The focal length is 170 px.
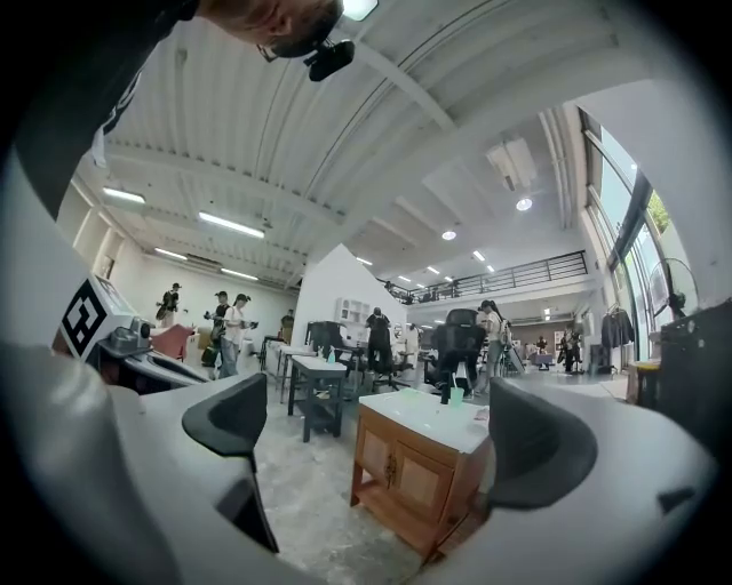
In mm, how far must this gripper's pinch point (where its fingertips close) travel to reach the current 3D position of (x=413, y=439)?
704

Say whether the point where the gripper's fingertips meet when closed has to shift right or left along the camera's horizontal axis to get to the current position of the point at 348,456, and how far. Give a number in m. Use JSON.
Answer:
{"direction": "left", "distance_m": 0.204}

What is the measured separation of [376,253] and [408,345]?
562.7cm

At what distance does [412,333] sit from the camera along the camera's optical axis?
6.136 m

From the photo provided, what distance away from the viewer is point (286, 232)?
3.208 m

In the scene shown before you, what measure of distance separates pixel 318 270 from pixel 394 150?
3472 millimetres

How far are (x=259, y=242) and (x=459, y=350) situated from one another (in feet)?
14.561

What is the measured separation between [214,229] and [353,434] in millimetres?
4782

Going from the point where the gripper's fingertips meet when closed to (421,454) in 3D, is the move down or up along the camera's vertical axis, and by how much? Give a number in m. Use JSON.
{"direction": "down", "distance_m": 0.546}

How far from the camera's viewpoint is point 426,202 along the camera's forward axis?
5994mm

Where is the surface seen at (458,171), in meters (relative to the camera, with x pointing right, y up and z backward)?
(2.769, 3.944, -4.439)

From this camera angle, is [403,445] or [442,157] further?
[442,157]

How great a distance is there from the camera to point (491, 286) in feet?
20.675

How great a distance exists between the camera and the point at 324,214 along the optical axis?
8.081 ft

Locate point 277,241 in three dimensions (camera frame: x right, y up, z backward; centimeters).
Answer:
(-210.1, 124.7, -355.9)

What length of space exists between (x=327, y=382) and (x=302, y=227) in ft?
8.893

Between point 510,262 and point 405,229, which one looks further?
point 405,229

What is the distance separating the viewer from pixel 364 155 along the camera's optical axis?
1.631 metres

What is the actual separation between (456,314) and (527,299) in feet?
18.158

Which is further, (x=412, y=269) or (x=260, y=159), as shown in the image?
(x=412, y=269)

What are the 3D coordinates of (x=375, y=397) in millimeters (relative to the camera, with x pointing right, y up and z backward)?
(32, -582, -923)

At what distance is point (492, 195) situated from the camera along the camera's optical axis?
4954 mm

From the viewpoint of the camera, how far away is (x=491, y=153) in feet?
10.610

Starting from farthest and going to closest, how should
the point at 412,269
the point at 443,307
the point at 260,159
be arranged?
the point at 412,269, the point at 443,307, the point at 260,159

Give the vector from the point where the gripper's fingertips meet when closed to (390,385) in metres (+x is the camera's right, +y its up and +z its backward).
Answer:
(0.341, -1.413, -2.560)

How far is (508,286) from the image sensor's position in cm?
577.2

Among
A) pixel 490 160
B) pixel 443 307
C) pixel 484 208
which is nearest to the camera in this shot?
pixel 490 160
